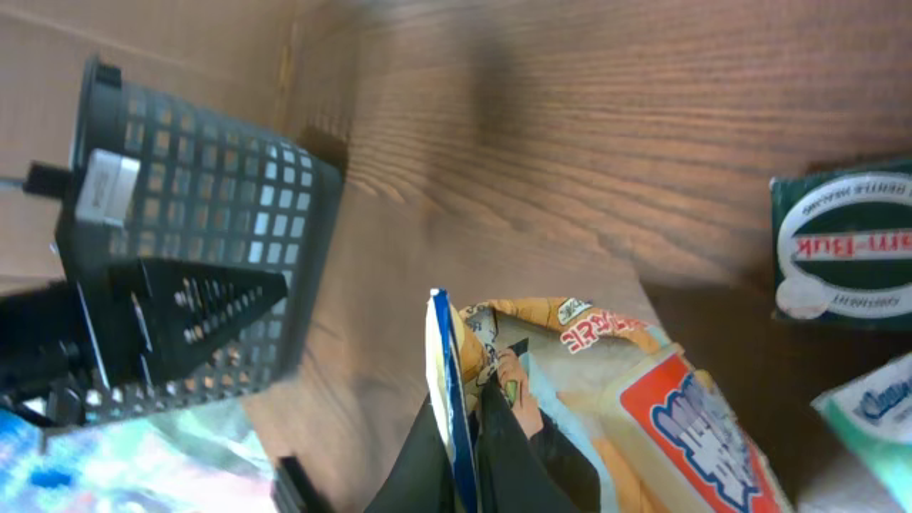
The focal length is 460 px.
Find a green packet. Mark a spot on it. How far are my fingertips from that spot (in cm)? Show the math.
Where the fingertips would meet: pixel (450, 424), depth ≈ 9.5 cm
Green packet: pixel (844, 208), depth ≈ 18.2 cm
Forward = object depth - fingertip depth = 18.2 - 9.5 = 8.7 cm
Right of the fingertips ≈ 15.6 cm
Down from the fingertips ≈ -5.3 cm
Distance = √(forward² + right² + down²) = √(8.7² + 15.6² + (-5.3)²) = 18.6 cm
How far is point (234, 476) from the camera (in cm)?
98.6
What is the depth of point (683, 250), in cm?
25.3
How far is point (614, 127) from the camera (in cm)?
29.7
